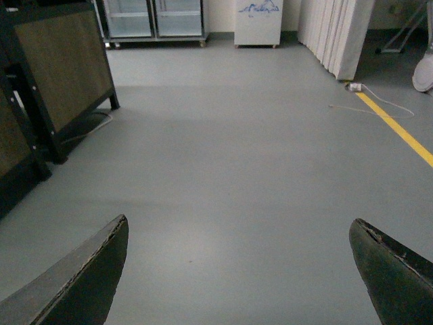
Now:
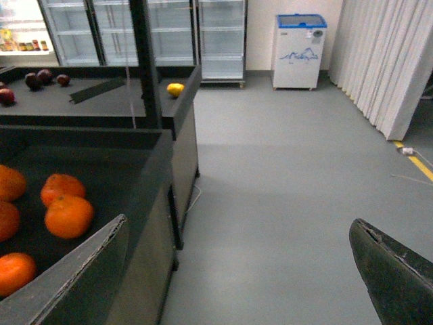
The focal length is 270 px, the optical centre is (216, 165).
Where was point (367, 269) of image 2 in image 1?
on the gripper
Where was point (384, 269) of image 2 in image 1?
on the gripper
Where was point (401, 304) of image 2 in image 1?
on the gripper
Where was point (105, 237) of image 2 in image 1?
on the gripper
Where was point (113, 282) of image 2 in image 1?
on the gripper
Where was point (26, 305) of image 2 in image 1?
on the gripper
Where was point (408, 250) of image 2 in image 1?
on the gripper
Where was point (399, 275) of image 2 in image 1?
on the gripper
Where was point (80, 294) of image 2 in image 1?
on the gripper
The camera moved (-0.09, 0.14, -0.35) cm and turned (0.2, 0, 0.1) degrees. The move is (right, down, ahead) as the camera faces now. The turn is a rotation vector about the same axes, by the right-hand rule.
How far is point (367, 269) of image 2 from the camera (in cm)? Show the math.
Match in image 1: it moves with the camera, so can't triangulate
Estimated depth: about 8.9 cm
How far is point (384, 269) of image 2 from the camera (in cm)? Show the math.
Match in image 1: it moves with the camera, so can't triangulate
Estimated depth: about 8.2 cm
